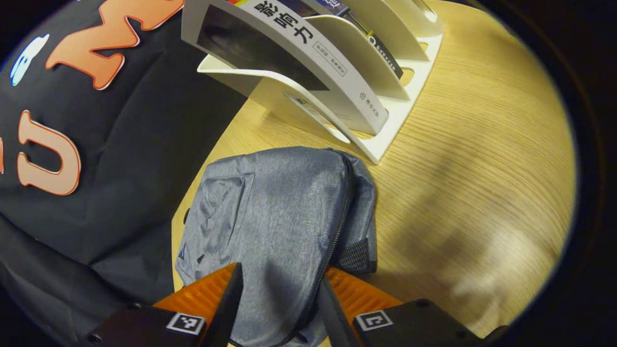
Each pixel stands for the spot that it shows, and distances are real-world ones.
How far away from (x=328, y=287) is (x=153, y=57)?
2.104ft

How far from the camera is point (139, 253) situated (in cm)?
55.7

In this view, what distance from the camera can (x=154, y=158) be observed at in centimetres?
48.9

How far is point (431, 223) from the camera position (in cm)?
15.2

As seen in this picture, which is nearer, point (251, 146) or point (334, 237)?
point (334, 237)

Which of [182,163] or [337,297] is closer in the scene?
[337,297]

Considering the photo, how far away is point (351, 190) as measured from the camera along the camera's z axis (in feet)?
0.584

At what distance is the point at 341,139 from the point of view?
22.6cm

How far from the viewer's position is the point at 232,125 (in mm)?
581

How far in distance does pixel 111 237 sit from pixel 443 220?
949 mm

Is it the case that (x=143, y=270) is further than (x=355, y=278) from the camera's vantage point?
Yes

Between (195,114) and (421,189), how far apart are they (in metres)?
0.597

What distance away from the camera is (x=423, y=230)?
155mm

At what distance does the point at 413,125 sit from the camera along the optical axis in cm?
20.2

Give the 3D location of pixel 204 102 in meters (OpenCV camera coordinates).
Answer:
(-0.299, -0.246, 0.512)

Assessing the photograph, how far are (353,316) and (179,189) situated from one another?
0.704 meters

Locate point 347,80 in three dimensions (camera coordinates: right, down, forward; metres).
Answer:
(0.040, -0.097, 0.169)
